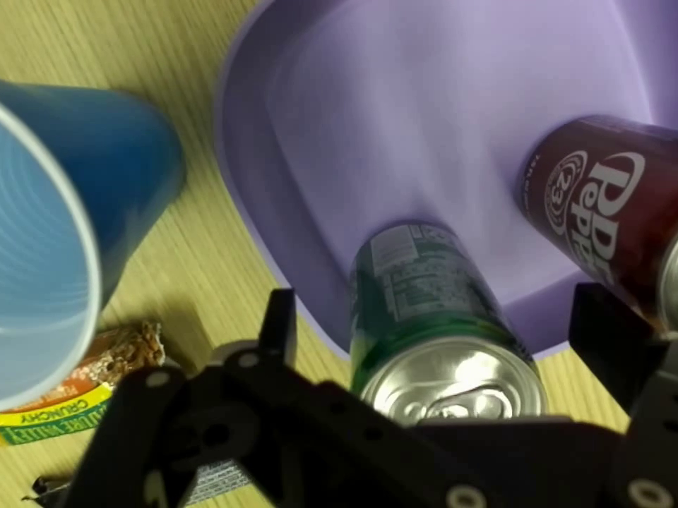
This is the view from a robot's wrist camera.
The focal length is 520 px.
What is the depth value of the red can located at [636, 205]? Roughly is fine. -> 14 centimetres
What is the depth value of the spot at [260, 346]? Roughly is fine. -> 12 centimetres
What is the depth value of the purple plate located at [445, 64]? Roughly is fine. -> 21 centimetres
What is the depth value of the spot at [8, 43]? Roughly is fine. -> 21 centimetres
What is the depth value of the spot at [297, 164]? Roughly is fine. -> 23 centimetres
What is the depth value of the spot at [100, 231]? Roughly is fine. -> 12 centimetres
